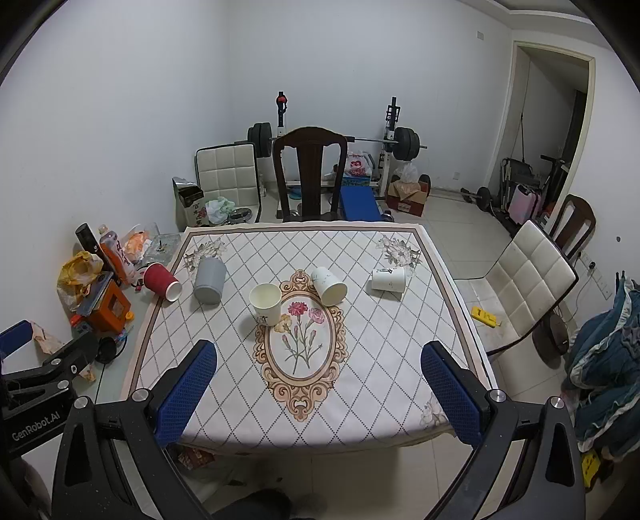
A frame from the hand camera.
<question>From where this photo was taken, how far away is the red ribbed cup at pixel (161, 281)? Give it in inches.</question>
<answer>22.8in</answer>
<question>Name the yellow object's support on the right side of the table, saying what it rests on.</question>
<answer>The seat of a white padded chair</answer>
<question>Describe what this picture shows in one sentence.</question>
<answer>Two black gripper arms with blue pads reach toward a table with a patterned cloth and several cups on it, in a white-walled room with chairs and a barbell on a rack in the background.</answer>
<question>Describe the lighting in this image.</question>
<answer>Bright, fairly even indoor light</answer>
